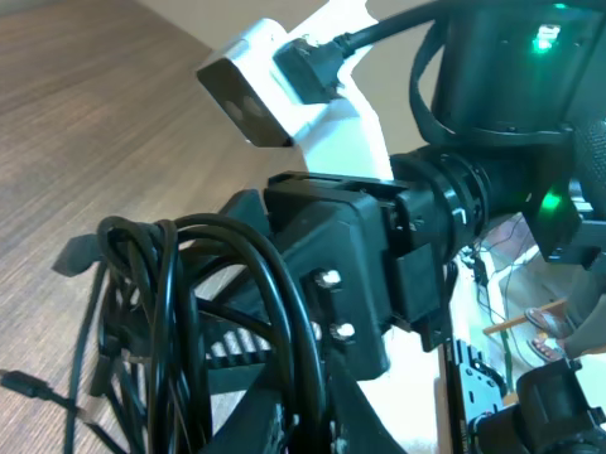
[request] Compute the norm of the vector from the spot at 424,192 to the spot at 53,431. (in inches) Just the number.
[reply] 12.1
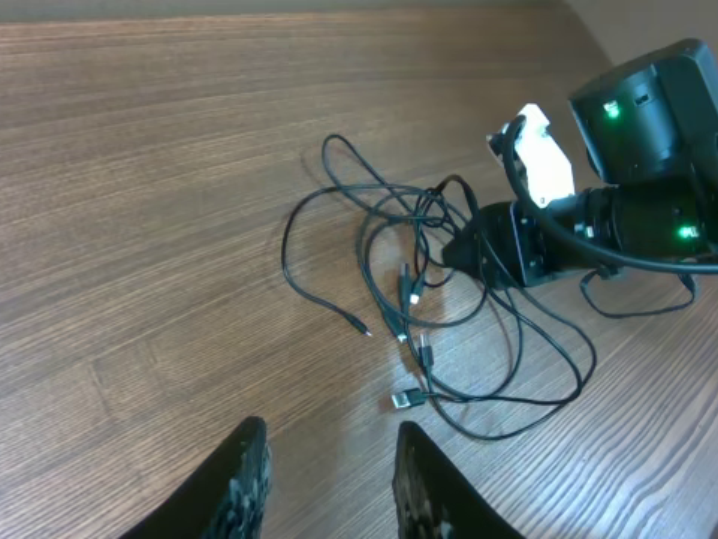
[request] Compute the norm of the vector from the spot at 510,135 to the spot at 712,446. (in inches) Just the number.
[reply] 19.1
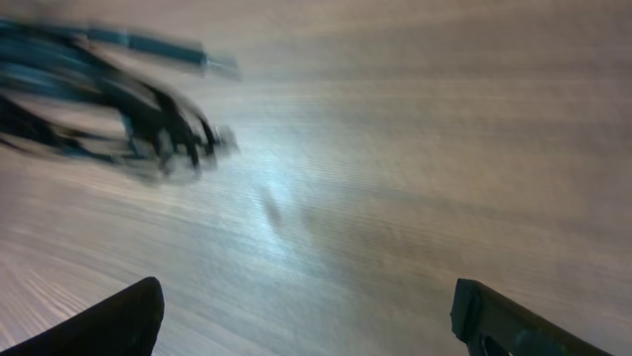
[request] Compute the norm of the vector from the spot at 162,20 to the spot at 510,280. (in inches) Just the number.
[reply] 20.6
